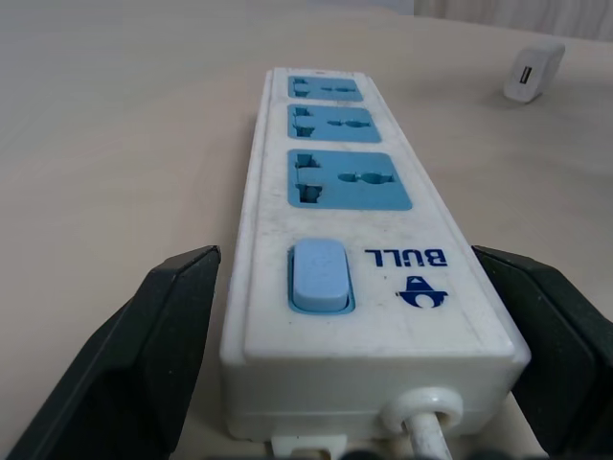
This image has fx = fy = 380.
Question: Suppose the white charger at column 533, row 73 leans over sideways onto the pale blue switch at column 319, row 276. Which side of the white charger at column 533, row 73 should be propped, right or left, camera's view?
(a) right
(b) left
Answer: (b) left

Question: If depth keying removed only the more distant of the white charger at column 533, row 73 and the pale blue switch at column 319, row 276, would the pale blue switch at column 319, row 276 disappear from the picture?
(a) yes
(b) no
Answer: (b) no

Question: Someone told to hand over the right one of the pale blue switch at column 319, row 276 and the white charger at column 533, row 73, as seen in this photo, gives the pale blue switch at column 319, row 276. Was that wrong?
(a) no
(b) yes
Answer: (b) yes

